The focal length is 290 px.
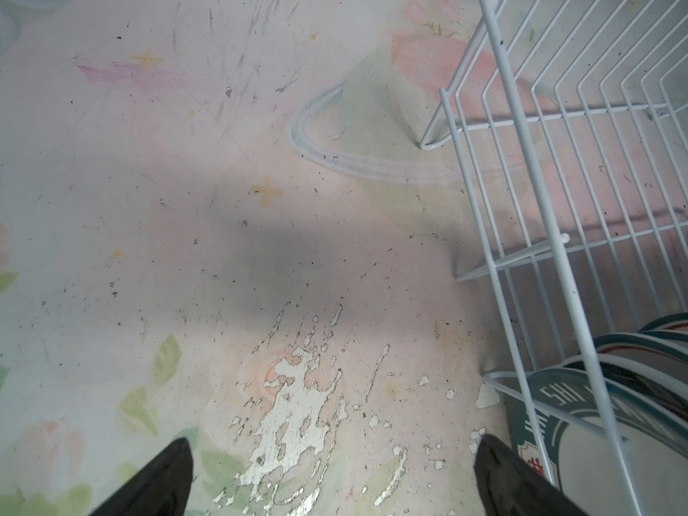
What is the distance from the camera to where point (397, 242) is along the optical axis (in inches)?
9.51

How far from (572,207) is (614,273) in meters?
0.068

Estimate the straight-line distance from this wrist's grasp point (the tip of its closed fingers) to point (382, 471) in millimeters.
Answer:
143

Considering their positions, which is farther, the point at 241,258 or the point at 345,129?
the point at 345,129

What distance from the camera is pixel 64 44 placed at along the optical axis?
0.738 feet

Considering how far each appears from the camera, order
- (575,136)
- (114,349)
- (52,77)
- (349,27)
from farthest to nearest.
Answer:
(575,136), (349,27), (52,77), (114,349)

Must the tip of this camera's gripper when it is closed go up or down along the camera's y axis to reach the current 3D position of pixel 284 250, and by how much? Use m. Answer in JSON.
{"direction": "up", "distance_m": 0.063}

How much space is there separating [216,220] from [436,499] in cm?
25.2

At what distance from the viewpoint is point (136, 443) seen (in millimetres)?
174

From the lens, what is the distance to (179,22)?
0.248m

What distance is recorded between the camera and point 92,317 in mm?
186

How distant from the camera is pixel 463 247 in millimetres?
253

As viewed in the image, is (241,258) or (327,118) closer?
(241,258)

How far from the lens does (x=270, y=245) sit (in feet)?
0.722

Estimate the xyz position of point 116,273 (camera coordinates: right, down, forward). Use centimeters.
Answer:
(-15.9, 1.0, 19.5)

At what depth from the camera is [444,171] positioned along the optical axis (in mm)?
266

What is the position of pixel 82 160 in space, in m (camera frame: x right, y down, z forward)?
(-0.190, -0.066, 0.208)

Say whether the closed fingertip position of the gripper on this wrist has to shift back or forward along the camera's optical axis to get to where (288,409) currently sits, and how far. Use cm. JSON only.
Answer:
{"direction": "forward", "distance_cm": 10.7}

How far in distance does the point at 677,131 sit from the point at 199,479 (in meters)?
0.541

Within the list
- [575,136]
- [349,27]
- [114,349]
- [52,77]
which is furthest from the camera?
[575,136]

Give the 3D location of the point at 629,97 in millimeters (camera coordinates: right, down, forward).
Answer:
(295, -153, 329)

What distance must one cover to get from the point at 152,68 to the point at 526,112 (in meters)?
0.335

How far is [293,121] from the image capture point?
0.248 m

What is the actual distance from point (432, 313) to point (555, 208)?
0.515 feet

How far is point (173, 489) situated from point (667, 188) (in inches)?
18.18

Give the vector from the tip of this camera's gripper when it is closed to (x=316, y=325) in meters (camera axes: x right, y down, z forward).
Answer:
(-0.017, -0.010, 0.124)
